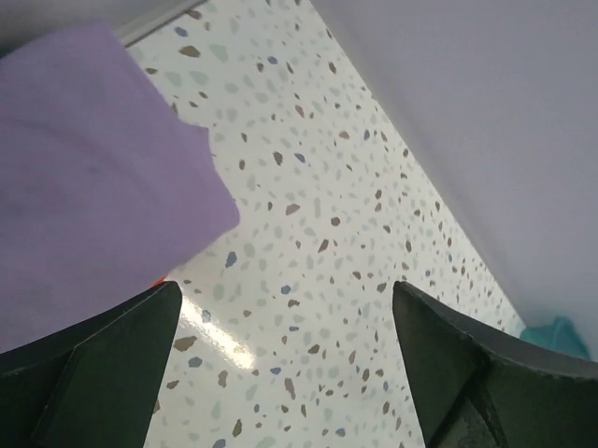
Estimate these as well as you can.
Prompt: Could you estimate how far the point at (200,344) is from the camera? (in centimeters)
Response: 41.4cm

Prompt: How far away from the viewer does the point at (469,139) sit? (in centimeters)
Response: 63.6cm

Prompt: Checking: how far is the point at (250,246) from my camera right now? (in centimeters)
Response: 46.6cm

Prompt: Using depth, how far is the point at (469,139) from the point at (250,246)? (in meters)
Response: 0.435m

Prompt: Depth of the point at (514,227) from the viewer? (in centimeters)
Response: 72.0cm

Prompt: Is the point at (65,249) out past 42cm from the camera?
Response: Nope

